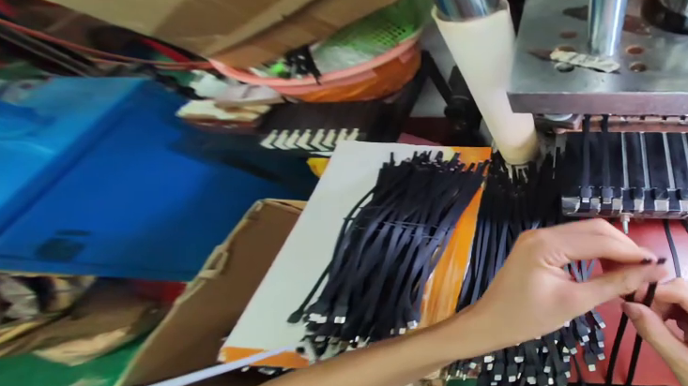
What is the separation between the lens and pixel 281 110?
79.2 centimetres

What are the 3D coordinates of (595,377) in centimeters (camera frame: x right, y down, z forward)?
(20.4, 25.0, 21.2)

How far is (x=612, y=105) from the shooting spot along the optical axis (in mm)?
149

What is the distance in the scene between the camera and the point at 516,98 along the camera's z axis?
18.2cm

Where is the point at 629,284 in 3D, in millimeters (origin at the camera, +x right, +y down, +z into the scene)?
(131, 66, 112)

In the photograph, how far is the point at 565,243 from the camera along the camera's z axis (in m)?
0.14

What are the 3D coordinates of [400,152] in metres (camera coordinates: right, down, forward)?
(0.066, -0.085, 0.516)

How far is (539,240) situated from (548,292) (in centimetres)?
4.0

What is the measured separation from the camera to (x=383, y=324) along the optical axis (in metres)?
0.34

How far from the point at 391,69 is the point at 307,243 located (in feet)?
1.42

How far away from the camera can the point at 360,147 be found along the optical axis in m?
0.57

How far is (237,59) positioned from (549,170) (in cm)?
57.3

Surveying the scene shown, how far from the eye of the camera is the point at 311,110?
2.477 ft

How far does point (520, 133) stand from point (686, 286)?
294 millimetres

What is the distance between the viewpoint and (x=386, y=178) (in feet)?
1.55

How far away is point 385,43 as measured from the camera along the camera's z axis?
0.62 metres
